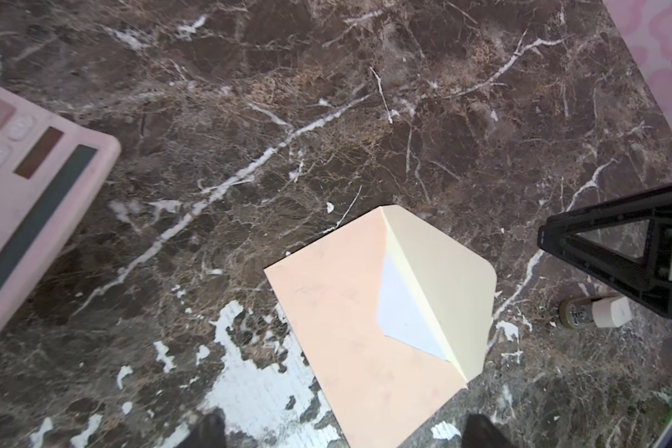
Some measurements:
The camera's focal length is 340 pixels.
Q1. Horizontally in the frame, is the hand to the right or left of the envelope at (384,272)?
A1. left

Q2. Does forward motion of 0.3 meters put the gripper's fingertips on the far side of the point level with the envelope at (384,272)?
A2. yes

